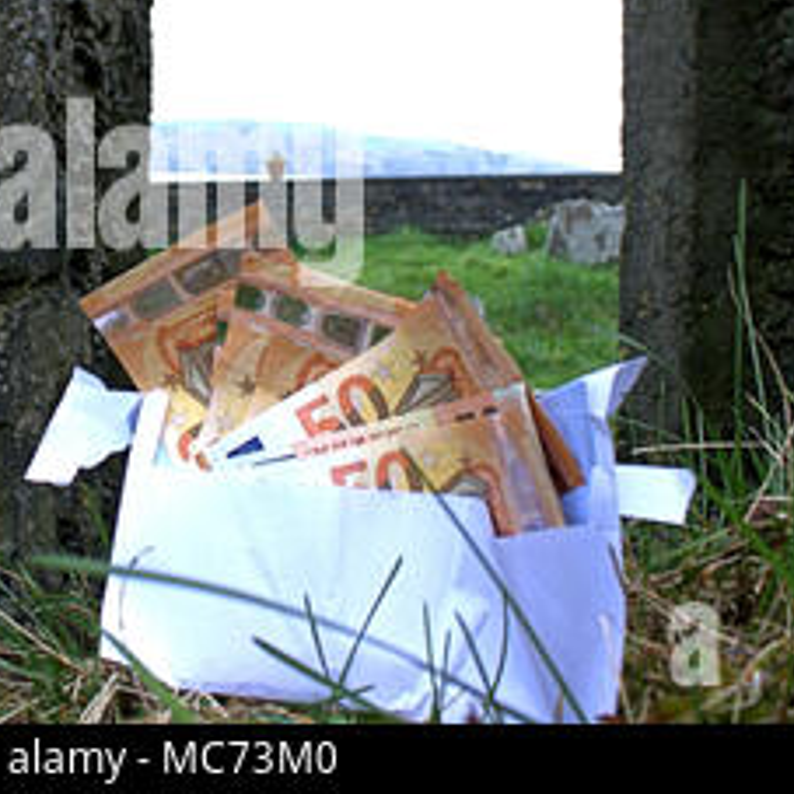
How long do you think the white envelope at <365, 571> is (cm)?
Roughly 19.3 centimeters.

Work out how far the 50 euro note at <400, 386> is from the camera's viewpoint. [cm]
54.6 centimeters.

